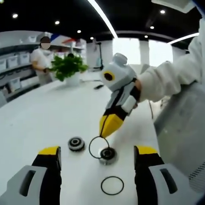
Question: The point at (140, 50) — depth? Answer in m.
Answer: 4.201 metres

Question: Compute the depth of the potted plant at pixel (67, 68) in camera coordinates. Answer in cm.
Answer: 69.2 centimetres

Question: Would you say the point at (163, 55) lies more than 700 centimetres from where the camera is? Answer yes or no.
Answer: No

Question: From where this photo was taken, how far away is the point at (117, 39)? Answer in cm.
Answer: 425.0 centimetres

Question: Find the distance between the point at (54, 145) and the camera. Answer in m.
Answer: 0.207 metres

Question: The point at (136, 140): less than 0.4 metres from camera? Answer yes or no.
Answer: Yes

